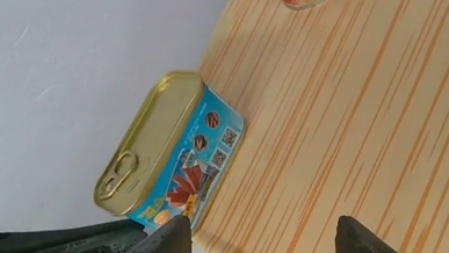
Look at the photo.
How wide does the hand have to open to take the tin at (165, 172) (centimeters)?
Probably around 7.1 cm.
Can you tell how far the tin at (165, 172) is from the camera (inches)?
Estimated at 10.4 in.
